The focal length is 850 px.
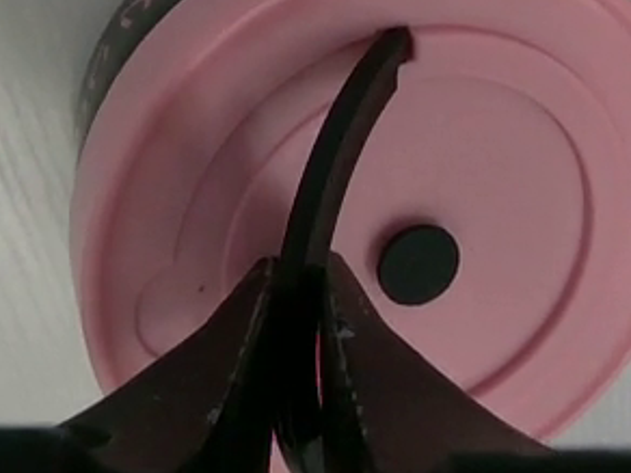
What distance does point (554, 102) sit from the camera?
159 mm

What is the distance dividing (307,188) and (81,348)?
12.0cm

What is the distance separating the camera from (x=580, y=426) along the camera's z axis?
0.312 m

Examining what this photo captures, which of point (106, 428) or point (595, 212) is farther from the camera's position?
point (595, 212)

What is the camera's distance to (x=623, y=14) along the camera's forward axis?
0.154m

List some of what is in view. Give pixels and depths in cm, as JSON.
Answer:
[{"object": "lid", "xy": [528, 167], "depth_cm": 16.5}]

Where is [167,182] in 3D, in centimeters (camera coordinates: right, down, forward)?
(-2.6, -1.0, 14.7)

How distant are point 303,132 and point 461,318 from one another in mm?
54

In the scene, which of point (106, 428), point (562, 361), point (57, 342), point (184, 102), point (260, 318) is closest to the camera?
point (106, 428)

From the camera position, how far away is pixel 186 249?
15.5 centimetres

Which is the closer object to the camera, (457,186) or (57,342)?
(457,186)

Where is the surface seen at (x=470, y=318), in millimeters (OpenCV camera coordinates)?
(32, 16, 176)

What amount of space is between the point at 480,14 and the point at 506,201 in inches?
1.54

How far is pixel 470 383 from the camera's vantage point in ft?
0.599

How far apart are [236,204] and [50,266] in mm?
86

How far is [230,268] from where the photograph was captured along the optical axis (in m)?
0.160

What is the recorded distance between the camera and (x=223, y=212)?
0.154 m

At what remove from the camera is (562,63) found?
0.511 ft
